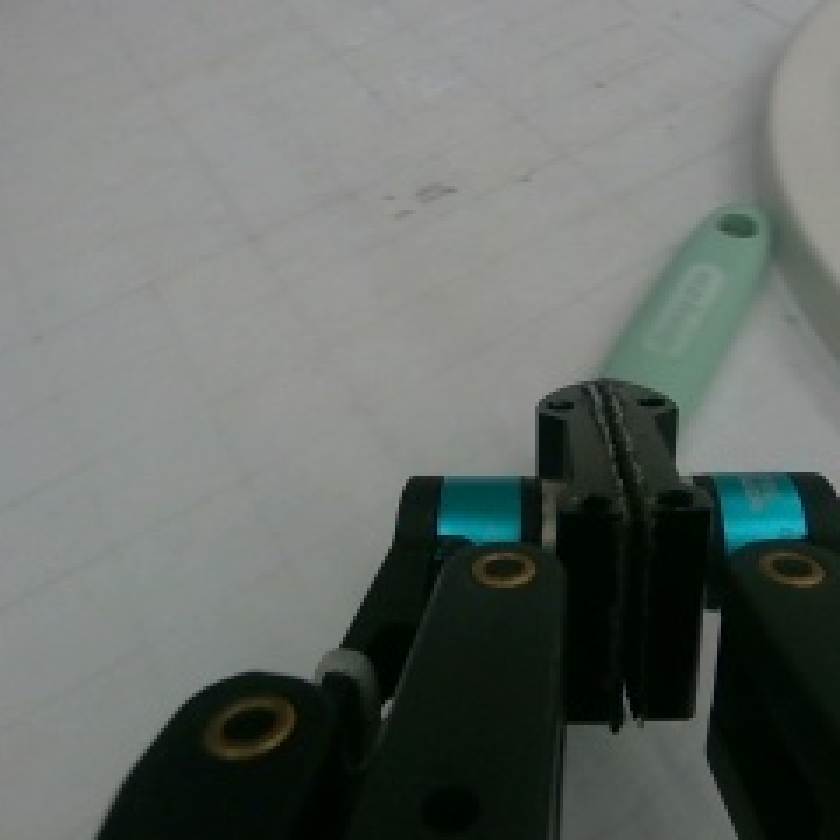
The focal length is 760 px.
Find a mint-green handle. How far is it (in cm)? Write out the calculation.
Position in the image: (680, 316)
Endpoints: (661, 278), (738, 327)
Span in the image = √((738 − 661)² + (327 − 278)²) = 91 px
Real span ≈ 1.7 cm
Distance from the camera = focal length × real span ÷ span in the image = 760 × 1.7 ÷ 91 = 14.2 cm
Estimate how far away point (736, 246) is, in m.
0.144
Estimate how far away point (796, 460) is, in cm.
12.5
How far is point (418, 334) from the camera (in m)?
0.147
